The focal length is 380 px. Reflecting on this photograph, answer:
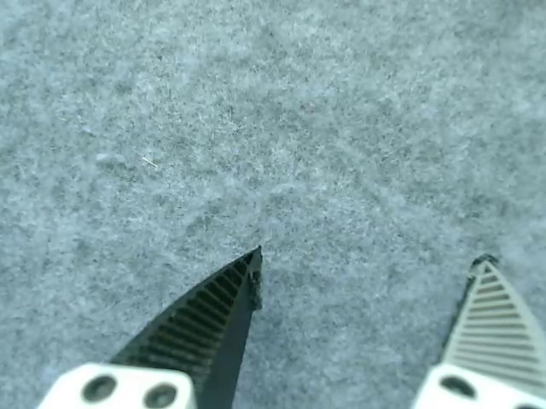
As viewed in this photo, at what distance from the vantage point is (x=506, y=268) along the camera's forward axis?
0.127 metres

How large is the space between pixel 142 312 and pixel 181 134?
0.066 m

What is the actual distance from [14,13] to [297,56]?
0.114 meters

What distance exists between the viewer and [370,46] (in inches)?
5.32

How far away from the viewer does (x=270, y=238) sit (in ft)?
0.445

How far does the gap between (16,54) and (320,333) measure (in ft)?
0.511

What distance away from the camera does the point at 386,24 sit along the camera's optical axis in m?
0.135

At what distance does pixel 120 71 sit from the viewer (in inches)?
5.69

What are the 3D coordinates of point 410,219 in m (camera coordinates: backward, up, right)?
(-0.131, -0.005, 0.047)

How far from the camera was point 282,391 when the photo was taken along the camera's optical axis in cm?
13.2

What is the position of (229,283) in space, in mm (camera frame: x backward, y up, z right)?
(-112, -23, -12)

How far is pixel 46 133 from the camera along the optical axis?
146 millimetres

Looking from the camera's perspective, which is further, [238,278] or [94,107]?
[94,107]

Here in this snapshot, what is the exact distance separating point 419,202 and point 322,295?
4.6cm

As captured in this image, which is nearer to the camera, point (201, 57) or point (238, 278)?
point (238, 278)

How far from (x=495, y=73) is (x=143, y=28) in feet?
0.413

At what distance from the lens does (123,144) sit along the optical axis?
0.143m

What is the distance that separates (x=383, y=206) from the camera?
132 millimetres

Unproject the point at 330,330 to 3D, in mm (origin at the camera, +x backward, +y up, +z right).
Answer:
(-132, -43, 20)

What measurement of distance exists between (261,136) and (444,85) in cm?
6.5

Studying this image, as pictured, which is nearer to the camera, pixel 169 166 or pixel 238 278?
pixel 238 278
